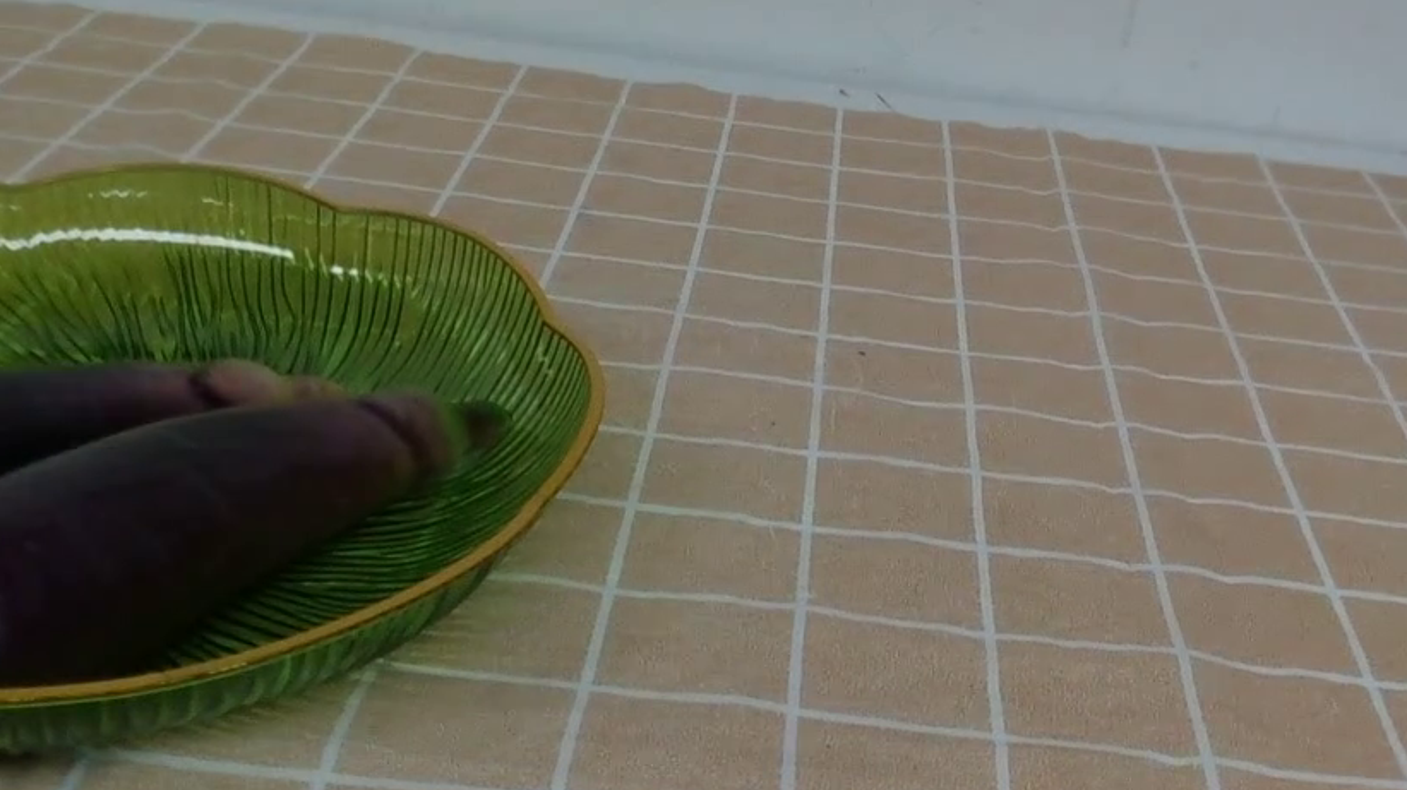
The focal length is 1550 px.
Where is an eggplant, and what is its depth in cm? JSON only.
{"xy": [60, 576], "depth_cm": 28.7}
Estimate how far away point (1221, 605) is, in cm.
39.5
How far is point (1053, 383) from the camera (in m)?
0.48
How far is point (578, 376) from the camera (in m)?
0.37
